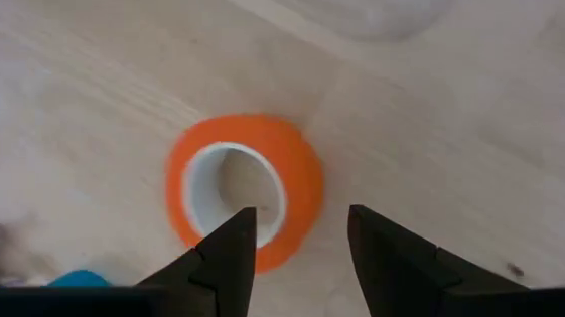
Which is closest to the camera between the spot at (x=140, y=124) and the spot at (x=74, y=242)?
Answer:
spot at (x=140, y=124)
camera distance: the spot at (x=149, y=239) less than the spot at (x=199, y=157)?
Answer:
no
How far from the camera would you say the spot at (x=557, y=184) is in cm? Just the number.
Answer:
11.2
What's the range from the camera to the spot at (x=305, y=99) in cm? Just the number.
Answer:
13.4
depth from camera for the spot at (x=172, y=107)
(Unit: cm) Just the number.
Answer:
15.3
